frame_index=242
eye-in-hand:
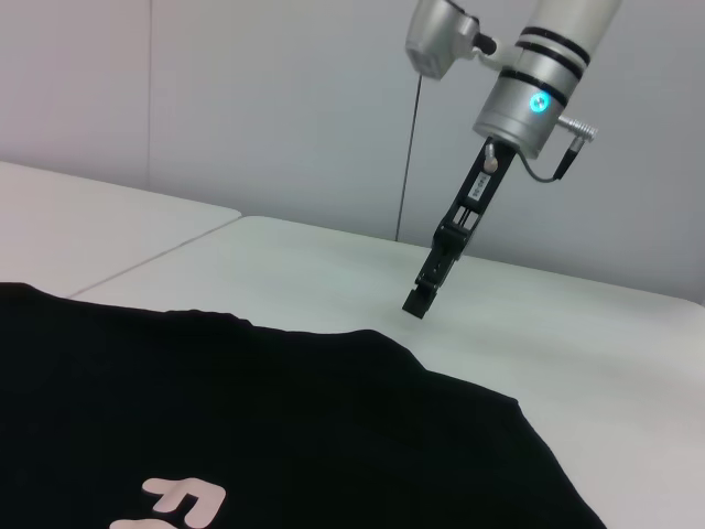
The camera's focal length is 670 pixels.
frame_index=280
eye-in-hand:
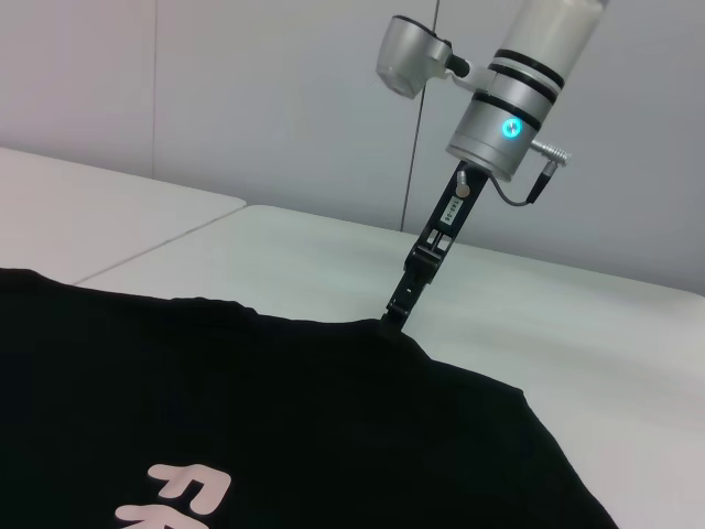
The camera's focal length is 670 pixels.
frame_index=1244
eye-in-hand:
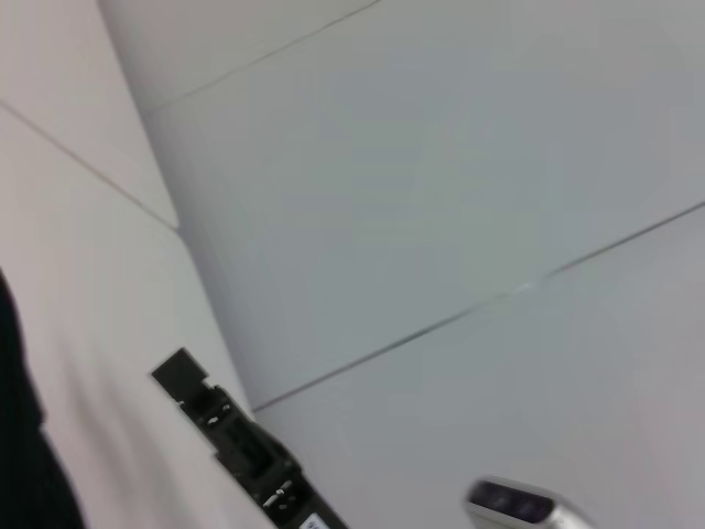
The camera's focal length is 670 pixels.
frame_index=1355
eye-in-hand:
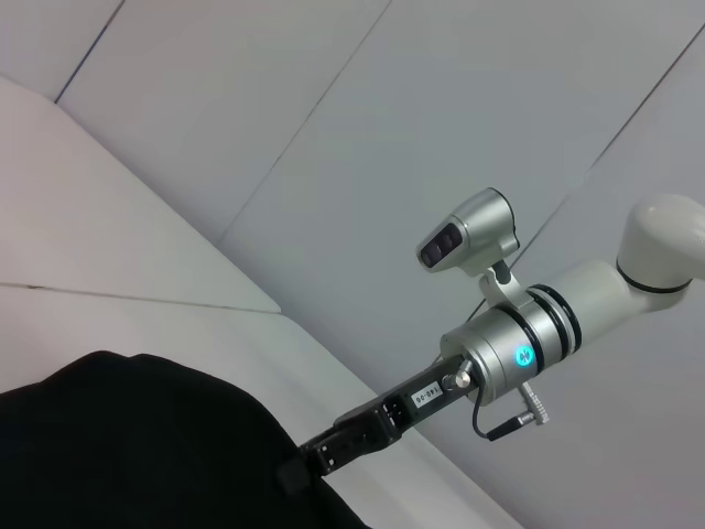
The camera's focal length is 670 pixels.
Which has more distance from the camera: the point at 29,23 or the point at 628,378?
The point at 29,23.
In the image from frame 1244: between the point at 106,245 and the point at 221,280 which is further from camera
The point at 221,280.
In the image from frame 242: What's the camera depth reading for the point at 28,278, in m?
0.618 m.
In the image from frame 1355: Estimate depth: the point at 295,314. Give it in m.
0.989 m.
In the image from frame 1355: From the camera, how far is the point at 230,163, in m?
1.031 m.
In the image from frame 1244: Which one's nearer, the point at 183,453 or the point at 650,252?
The point at 183,453.
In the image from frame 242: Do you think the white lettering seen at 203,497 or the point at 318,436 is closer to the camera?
The white lettering seen at 203,497.
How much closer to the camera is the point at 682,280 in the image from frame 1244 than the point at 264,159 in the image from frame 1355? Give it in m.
0.354 m.
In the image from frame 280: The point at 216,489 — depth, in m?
0.355 m.
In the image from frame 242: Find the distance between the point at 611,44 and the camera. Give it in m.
0.769 m.
